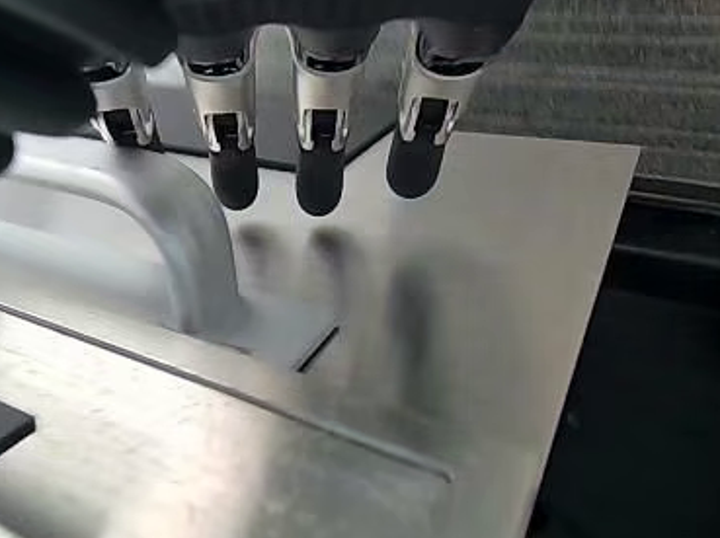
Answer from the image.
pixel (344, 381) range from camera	13.5 cm.
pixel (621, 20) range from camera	52.2 cm.
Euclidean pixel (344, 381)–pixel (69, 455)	6.0 cm.
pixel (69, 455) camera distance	11.7 cm.
